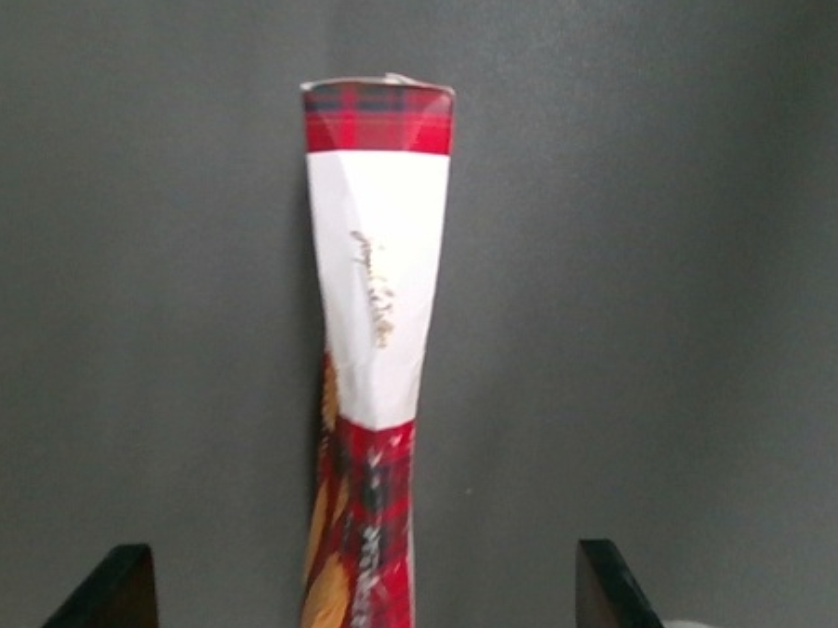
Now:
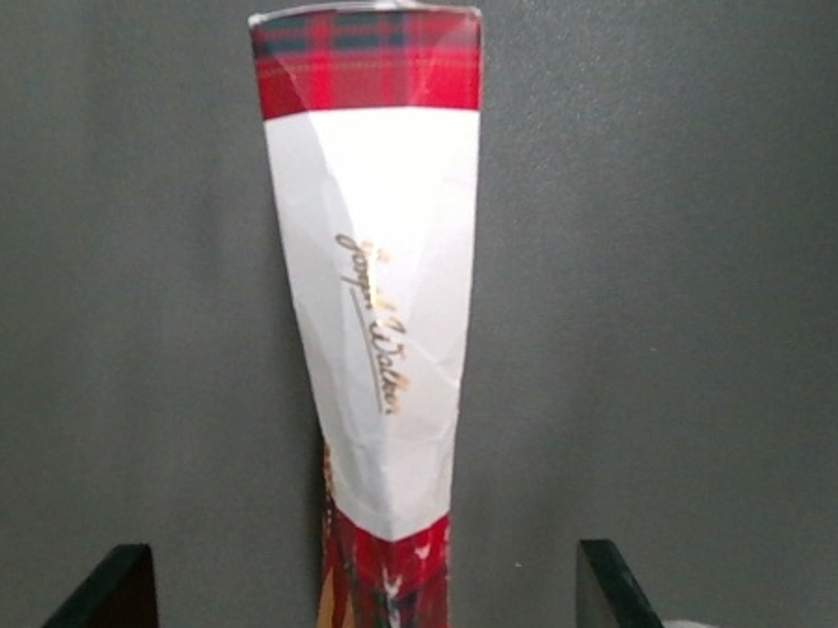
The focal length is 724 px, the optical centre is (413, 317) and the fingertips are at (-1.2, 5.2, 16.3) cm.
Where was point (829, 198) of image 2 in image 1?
[722, 221]
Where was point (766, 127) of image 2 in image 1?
[677, 164]
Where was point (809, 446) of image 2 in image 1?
[698, 410]
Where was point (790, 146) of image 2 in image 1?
[695, 179]
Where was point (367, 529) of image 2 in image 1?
[359, 425]
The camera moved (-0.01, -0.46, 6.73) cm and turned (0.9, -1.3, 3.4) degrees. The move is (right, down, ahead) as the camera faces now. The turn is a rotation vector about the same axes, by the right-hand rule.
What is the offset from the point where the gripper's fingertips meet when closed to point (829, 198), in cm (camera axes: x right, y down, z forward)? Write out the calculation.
Same point in image 1: (722, 221)
Lens distortion: small
Corrected for the turn = (722, 221) rotated by (-0.9, 1.3, -3.4) degrees = (735, 213)
Disparity in x = 735 - 829 = -94 px
Pixels from centre = 735 - 413 = 322 px
Depth = (focal length × move right - pixels from centre × move ahead) / disparity = (724 × (-0.01) - 322 × 6.73) / (-94) = (-7.24 - 2167.06) / (-94) = -2174.3 / (-94) = 23.1 cm
Right of the camera = (x - centre x) × depth / focal length = (829 - 413) × 23.1 / 724 = 13.3 cm
Down from the camera = (y - centre y) × depth / focal length = (198 - 317) × 23.1 / 724 = -3.8 cm
From the fingertips = (right, down, depth) - fingertips = (13.3, -3.8, 23.1) - (-1.2, 5.2, 16.3) = (14.5, -9.0, 6.8) cm
If I closed now, would that point be between the fingertips? no
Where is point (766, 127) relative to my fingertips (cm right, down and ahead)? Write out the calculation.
Same point in image 1: (677, 164)
Lens distortion: small
Corrected for the turn = (677, 164) rotated by (-0.9, 1.3, -3.4) degrees = (686, 159)
Disparity in x = 686 - 766 = -80 px
Pixels from centre = 686 - 413 = 273 px
Depth = (focal length × move right - pixels from centre × move ahead) / disparity = (724 × (-0.01) - 273 × 6.73) / (-80) = (-7.24 - 1837.29) / (-80) = -1844.53 / (-80) = 23.1 cm
Right of the camera = (x - centre x) × depth / focal length = (766 - 413) × 23.1 / 724 = 11.3 cm
Down from the camera = (y - centre y) × depth / focal length = (127 - 317) × 23.1 / 724 = -6.1 cm
From the fingertips = (right, down, depth) - fingertips = (11.3, -6.1, 23.1) - (-1.2, 5.2, 16.3) = (12.5, -11.3, 6.8) cm
If I closed now, would that point be between the fingertips? no
